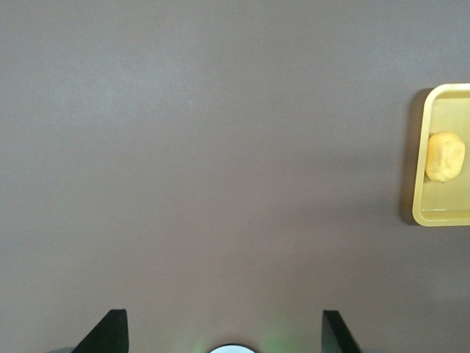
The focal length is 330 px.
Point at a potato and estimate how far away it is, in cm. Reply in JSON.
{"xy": [444, 157], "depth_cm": 58.7}
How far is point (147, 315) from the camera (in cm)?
72.1
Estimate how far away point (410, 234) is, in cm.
66.5
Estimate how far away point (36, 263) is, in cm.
69.2
